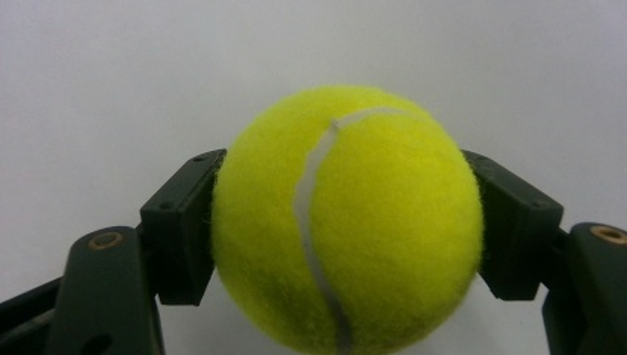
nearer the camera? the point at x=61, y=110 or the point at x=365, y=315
The nearer one is the point at x=365, y=315.
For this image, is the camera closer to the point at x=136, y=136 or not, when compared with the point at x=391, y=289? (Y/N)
N
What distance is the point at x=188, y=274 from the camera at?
Depth: 7.5 cm.
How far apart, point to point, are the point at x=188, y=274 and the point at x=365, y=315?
About 4.2 cm, straight-line.
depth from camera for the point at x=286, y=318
It's roughly 6.8 cm from the lens.
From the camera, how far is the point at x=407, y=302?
Roughly 6.4 cm from the viewpoint.
